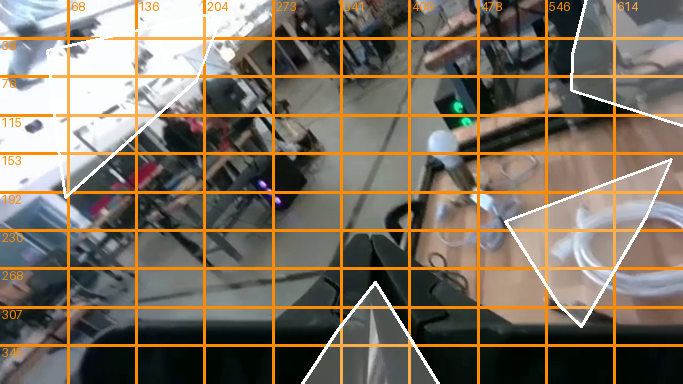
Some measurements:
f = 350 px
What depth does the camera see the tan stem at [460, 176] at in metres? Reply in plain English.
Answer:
Approximately 0.71 m.
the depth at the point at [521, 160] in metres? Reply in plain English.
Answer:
Roughly 0.72 m from the viewpoint.
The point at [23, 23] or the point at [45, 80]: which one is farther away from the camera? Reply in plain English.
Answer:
That's the point at [45, 80].
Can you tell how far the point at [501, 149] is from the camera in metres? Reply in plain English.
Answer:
About 0.78 m.
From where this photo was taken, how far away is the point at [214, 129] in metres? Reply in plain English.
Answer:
Looks like 4.02 m.
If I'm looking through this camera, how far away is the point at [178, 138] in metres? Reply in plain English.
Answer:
About 3.85 m from the camera.
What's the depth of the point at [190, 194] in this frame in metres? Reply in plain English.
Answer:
About 3.36 m.
